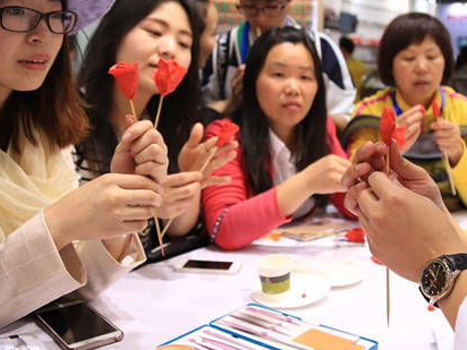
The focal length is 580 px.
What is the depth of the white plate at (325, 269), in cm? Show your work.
Opposite edges: (294, 262), (363, 279)
True span across the line of sight ≈ 24.5 cm
Span in the image = √((363 - 294)² + (279 - 262)²) = 71 px
Distance = focal length · true span / span in the image = 580 · 24.5 / 71 = 200.1 cm
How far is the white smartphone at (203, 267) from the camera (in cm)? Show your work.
Opposite edges: (174, 265), (240, 268)
True span across the line of sight ≈ 24.0 cm
Span in the image = √((240 - 174)² + (268 - 265)²) = 66 px
Distance = focal length · true span / span in the image = 580 · 24.0 / 66 = 210.9 cm
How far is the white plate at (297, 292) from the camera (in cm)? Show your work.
Opposite edges: (252, 291), (330, 291)
True span across the line of sight ≈ 24.0 cm
Span in the image = 330 - 252 = 78 px
Distance = focal length · true span / span in the image = 580 · 24.0 / 78 = 178.5 cm
